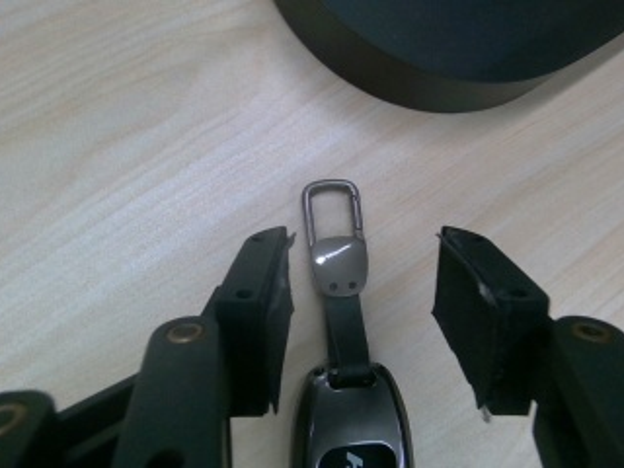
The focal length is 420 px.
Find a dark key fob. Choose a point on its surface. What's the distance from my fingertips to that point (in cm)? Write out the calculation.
Where the fingertips would meet: pixel (360, 262), depth ≈ 11.4 cm
Dark key fob: pixel (350, 424), depth ≈ 13.1 cm
Ahead = object depth − fingertip depth = 13.1 − 11.4 = 1.7 cm
Right of the fingertips ≈ -0.1 cm
Down from the fingertips ≈ 5.2 cm
Straight-line distance = √(ahead² + right² + down²) = √(1.7² + (-0.1)² + 5.2²) = 5.5 cm
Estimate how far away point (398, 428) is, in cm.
13.3
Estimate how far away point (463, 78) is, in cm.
14.1
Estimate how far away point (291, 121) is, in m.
0.159
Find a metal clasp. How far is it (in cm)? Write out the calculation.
Location: (340, 252)
Opposite edges: (327, 179), (343, 295)
Size in pixels = √((343 − 327)² + (295 − 179)²) = 117 px
Actual size ≈ 4.3 cm
Distance from the camera = focal length × actual size / size in pixels = 420 × 4.3 / 117 = 15.4 cm
